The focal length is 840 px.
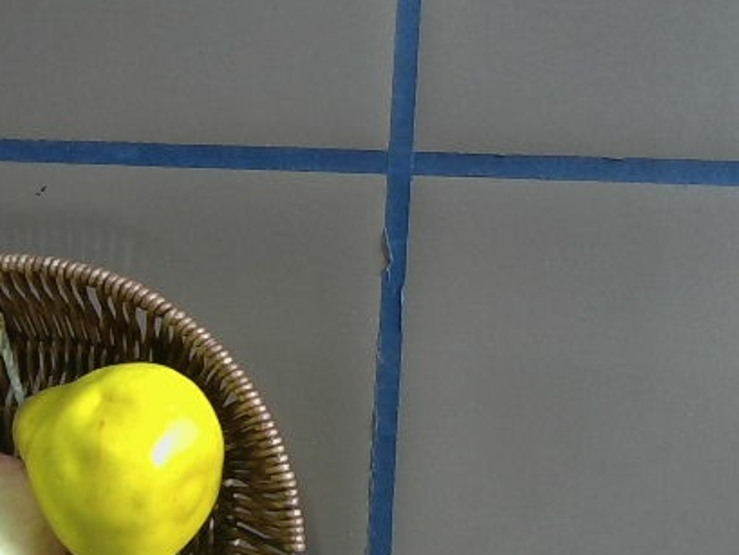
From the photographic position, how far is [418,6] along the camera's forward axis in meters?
0.359

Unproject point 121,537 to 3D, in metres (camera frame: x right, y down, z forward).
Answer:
(-0.085, 0.090, 0.287)

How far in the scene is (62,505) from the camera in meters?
0.286

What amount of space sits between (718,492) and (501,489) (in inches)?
3.50

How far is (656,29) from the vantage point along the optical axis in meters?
0.345

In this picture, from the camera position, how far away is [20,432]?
32.2 centimetres

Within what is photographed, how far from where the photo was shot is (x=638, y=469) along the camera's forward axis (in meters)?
0.341

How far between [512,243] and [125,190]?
0.557ft

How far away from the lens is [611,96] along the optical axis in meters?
0.346

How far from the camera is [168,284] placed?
368 millimetres

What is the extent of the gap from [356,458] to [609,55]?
199mm

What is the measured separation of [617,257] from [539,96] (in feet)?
0.245

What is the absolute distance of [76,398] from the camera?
296mm

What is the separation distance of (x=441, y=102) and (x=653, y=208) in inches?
3.89

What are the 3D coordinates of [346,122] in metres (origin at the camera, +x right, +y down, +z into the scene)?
(-0.010, -0.066, 0.360)

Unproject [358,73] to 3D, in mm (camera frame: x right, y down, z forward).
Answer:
(-4, -87, 361)

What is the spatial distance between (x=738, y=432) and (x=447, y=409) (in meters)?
0.120

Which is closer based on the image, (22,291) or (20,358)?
(22,291)

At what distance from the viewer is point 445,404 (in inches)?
13.85

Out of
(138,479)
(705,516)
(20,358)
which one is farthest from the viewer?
(20,358)

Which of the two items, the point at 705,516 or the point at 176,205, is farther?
the point at 176,205

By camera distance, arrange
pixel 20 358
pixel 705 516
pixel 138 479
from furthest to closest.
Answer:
pixel 20 358
pixel 705 516
pixel 138 479

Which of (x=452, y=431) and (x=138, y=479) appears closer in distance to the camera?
(x=138, y=479)
